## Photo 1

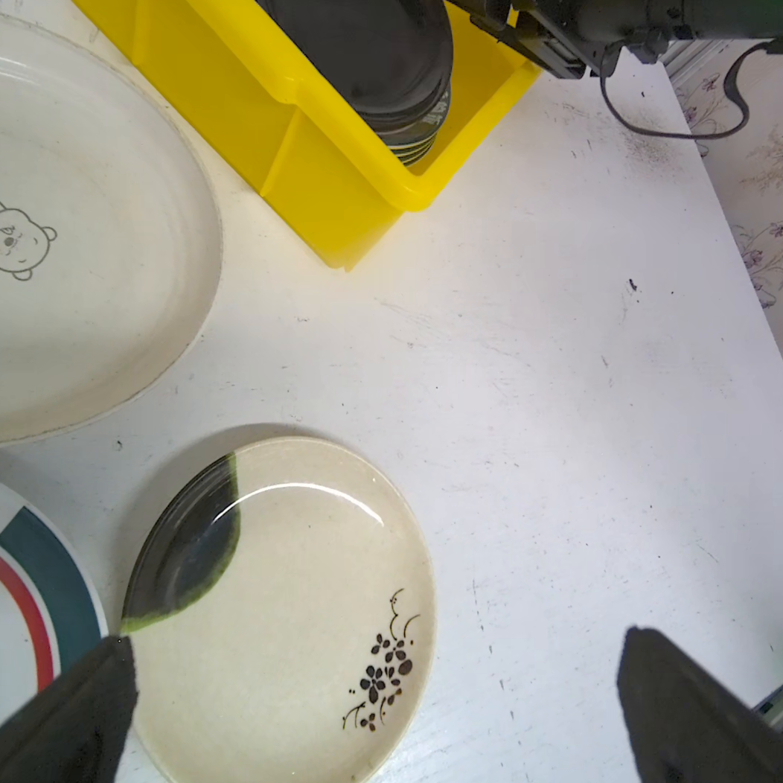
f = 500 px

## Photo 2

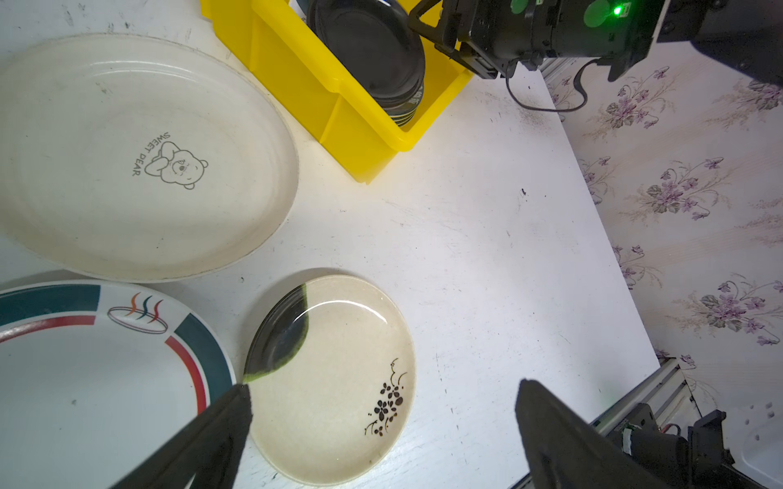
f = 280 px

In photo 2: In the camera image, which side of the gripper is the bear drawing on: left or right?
left
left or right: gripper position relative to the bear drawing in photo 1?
right
